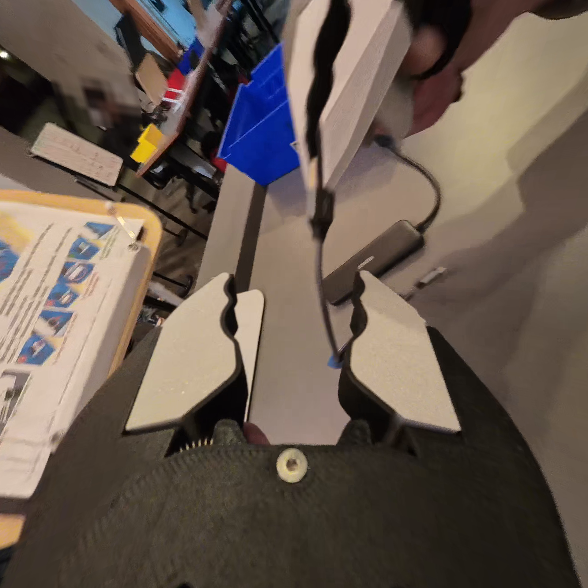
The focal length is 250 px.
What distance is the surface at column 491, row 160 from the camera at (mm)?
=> It's roughly 241 mm from the lens.
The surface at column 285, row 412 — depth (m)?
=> Estimated at 0.284 m.
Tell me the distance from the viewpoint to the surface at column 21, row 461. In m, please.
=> About 0.203 m.
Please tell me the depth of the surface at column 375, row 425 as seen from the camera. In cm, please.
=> Roughly 6.6 cm from the viewpoint.
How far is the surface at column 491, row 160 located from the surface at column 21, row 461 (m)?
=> My estimate is 0.497 m.
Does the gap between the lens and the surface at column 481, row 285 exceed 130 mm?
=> Yes.
